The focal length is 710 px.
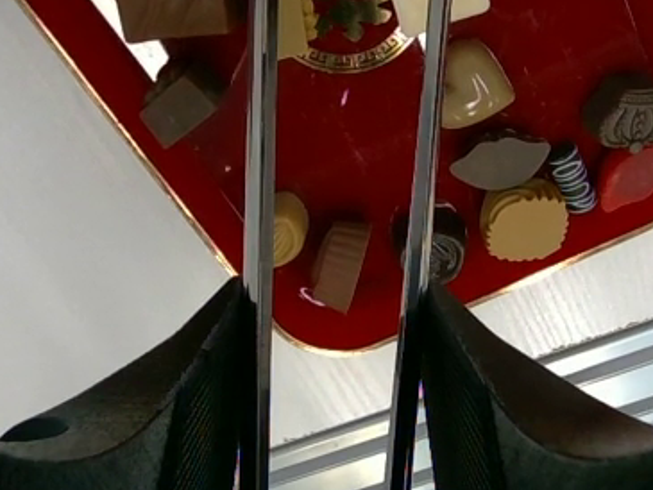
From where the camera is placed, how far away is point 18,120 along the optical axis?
9.53 inches

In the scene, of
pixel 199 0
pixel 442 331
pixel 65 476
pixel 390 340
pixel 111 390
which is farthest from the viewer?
pixel 390 340

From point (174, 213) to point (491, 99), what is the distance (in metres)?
0.121

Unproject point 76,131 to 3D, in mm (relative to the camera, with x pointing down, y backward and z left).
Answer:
(-40, -244, 87)

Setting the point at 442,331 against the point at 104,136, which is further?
the point at 104,136

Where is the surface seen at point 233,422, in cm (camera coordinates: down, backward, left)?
(2.8, -11.3, 1.5)

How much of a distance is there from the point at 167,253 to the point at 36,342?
0.074m

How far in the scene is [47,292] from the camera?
282 mm

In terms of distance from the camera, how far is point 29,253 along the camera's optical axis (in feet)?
0.893

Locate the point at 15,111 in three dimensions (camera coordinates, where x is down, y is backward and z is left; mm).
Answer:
(-46, -240, 106)

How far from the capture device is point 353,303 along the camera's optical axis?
272 mm

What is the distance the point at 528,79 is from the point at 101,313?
0.188 m

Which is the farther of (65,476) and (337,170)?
(337,170)

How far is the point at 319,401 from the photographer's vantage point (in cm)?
31.5

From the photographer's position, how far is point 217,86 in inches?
8.75

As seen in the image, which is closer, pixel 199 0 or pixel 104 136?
pixel 199 0

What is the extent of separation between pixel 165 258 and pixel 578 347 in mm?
175

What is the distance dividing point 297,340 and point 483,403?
0.187 metres

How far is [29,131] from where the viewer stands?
0.801 feet

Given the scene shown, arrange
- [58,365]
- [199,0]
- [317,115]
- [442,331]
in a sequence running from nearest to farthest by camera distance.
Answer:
[442,331]
[199,0]
[317,115]
[58,365]

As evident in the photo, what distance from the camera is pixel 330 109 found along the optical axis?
0.779ft

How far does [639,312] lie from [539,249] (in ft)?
0.241

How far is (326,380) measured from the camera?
1.010ft
